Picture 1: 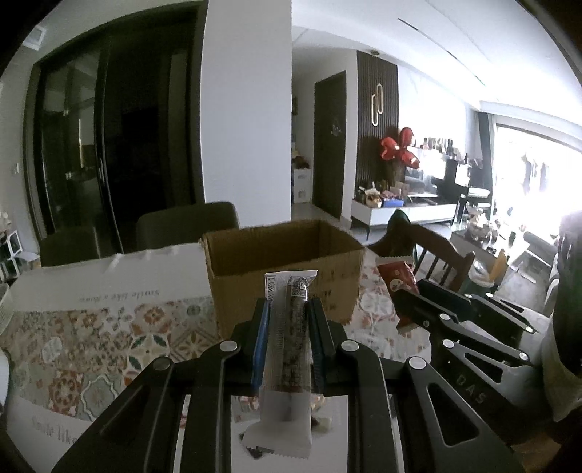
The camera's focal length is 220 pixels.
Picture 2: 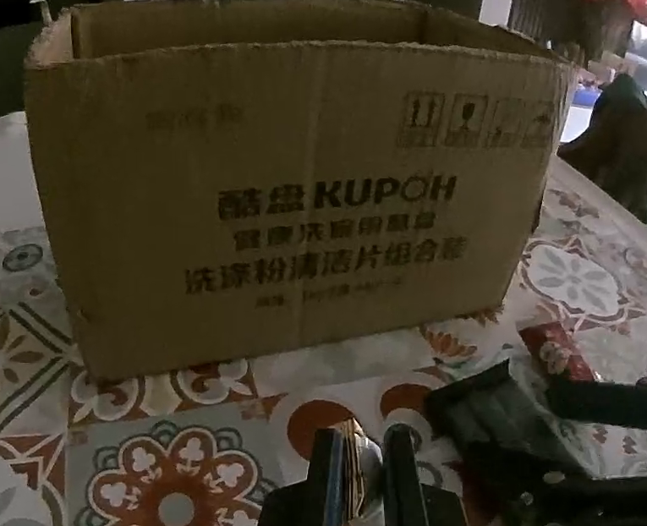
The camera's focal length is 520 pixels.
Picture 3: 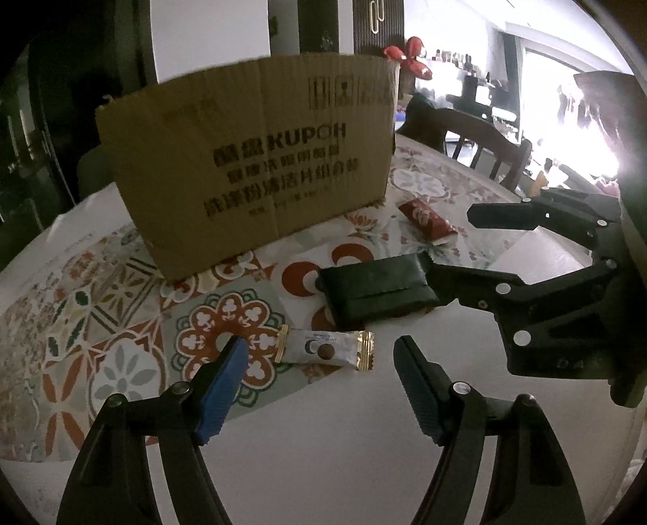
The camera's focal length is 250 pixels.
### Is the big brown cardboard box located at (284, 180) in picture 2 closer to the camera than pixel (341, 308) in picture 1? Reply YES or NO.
YES

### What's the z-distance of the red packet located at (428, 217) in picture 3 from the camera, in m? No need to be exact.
roughly 0.2 metres

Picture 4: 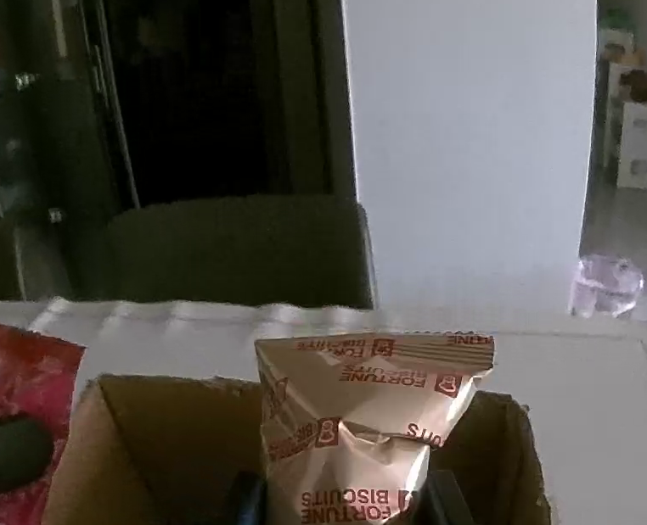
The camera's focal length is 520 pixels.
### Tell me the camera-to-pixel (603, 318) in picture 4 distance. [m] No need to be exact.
roughly 0.5 metres

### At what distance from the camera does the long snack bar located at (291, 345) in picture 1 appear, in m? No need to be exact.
roughly 0.1 metres

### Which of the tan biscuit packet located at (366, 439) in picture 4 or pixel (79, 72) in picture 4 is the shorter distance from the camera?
the tan biscuit packet located at (366, 439) in picture 4

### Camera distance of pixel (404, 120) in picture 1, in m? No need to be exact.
roughly 2.4 metres

